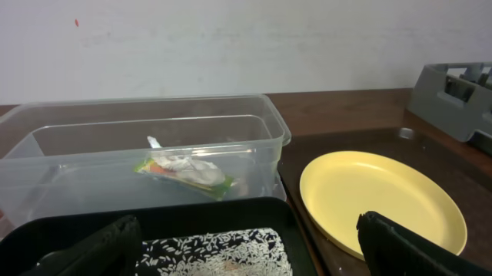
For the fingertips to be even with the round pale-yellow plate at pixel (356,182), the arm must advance 8.5 in.
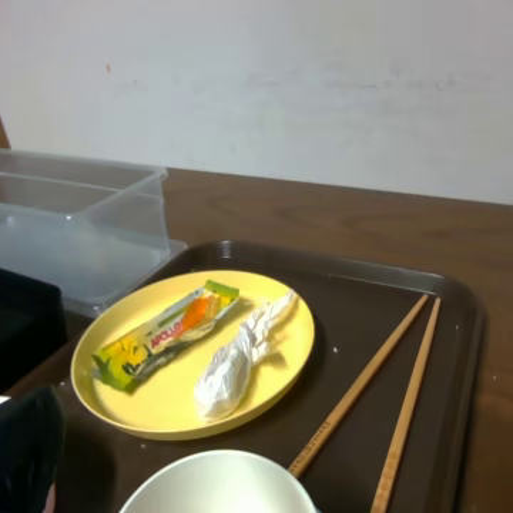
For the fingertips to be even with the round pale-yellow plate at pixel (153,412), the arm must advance 6.8 in.
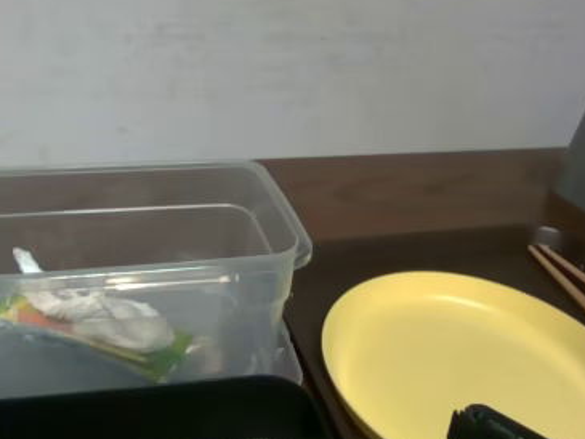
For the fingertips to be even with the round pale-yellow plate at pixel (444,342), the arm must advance 8.6 in.
